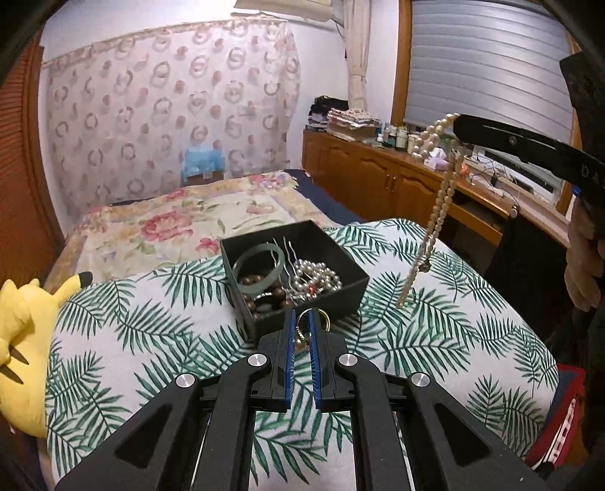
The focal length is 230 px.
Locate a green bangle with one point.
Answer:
(259, 267)

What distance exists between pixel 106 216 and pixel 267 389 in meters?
1.38

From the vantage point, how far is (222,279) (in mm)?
296

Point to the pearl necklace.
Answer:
(435,212)

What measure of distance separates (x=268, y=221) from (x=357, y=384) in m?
0.96

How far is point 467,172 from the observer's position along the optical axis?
43.90 inches

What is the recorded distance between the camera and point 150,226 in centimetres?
91.8

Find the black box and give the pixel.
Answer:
[303, 302]

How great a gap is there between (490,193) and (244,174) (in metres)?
1.95

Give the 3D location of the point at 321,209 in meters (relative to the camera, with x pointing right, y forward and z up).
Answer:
(0.094, 1.119, 0.231)

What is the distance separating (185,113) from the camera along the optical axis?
1457 millimetres

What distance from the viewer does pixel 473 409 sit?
15.8 cm

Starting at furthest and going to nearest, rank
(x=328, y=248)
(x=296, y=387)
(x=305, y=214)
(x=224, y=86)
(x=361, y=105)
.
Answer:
1. (x=361, y=105)
2. (x=224, y=86)
3. (x=305, y=214)
4. (x=328, y=248)
5. (x=296, y=387)

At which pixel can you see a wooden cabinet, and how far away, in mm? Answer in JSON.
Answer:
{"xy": [378, 178], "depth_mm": 1459}

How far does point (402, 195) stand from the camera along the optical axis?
1.32 m

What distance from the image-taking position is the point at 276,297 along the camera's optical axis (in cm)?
24.3

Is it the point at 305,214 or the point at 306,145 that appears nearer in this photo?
the point at 305,214

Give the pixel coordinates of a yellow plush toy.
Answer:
[27, 332]

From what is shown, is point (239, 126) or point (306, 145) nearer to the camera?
point (239, 126)

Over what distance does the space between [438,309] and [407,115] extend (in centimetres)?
188.6

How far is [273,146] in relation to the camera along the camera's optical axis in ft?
6.46

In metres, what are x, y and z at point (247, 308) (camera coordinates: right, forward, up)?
(-0.047, 0.195, -0.044)
